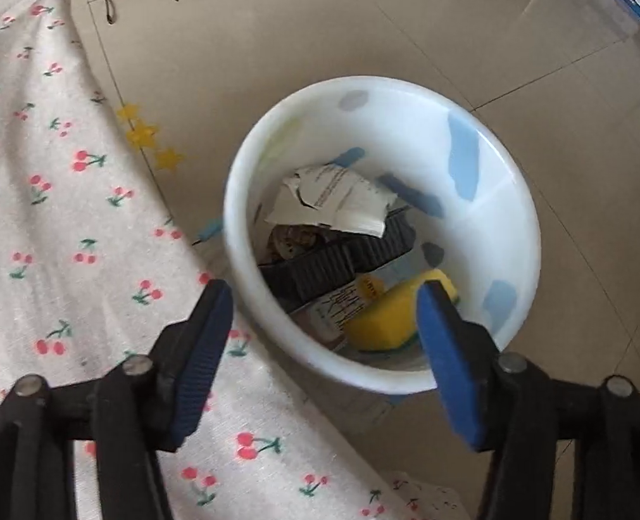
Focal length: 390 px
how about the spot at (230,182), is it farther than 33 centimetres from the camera Nope.
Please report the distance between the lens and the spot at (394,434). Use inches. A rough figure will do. The spot at (394,434) sits about 18 inches away.
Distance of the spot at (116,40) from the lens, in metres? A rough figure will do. The depth is 0.55 metres.
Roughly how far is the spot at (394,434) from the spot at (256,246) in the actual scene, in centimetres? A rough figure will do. The distance is about 33 centimetres.
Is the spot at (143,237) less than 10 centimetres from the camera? Nope.
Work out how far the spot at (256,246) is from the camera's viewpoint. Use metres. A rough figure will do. Roughly 0.28 metres.
